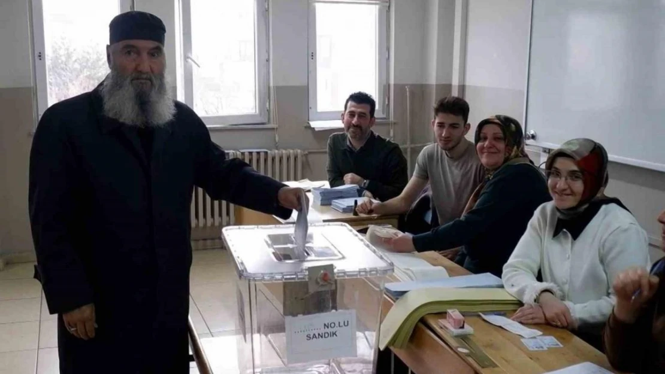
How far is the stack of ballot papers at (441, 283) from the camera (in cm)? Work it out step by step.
Edge pixels: (385, 291), (500, 279)
Actual size ≈ 34.3 cm
Size in pixels = √((500 − 385)² + (291 − 279)²) = 116 px
Focal length ≈ 650 px
Distance = focal length × actual size / size in pixels = 650 × 34.3 / 116 = 192.2 cm
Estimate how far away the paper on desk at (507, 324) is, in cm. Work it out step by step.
Edge pixels: (480, 313), (537, 336)
Actual size ≈ 15.7 cm
Size in pixels = √((537 − 480)² + (336 − 313)²) = 61 px
Distance = focal length × actual size / size in pixels = 650 × 15.7 / 61 = 167.3 cm
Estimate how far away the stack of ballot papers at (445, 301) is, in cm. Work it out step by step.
Edge pixels: (378, 344), (516, 298)
Actual size ≈ 39.6 cm
Size in pixels = √((516 − 378)² + (344 − 298)²) = 145 px
Distance = focal length × actual size / size in pixels = 650 × 39.6 / 145 = 177.5 cm
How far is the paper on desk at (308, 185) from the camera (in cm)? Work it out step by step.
Edge pixels: (283, 183), (327, 183)
Actual size ≈ 26.0 cm
Size in pixels = 327 − 283 = 44 px
Distance = focal length × actual size / size in pixels = 650 × 26.0 / 44 = 384.1 cm
